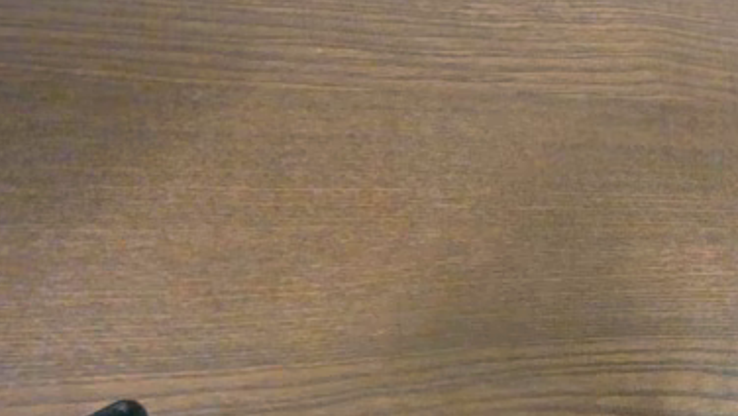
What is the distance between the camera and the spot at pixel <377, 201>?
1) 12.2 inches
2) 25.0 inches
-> 1) 12.2 inches
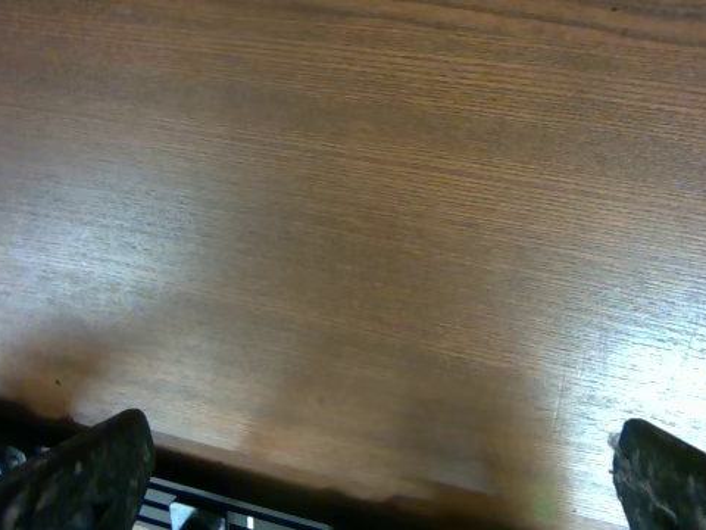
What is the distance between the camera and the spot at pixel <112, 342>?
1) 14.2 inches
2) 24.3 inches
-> 1) 14.2 inches
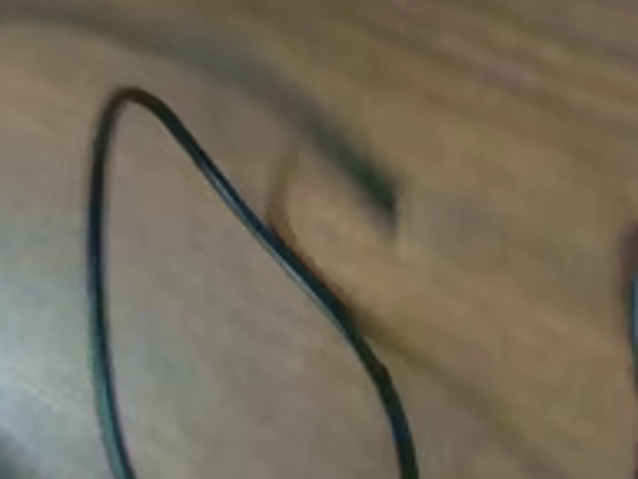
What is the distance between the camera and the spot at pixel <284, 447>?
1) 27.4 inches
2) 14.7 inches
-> 2) 14.7 inches
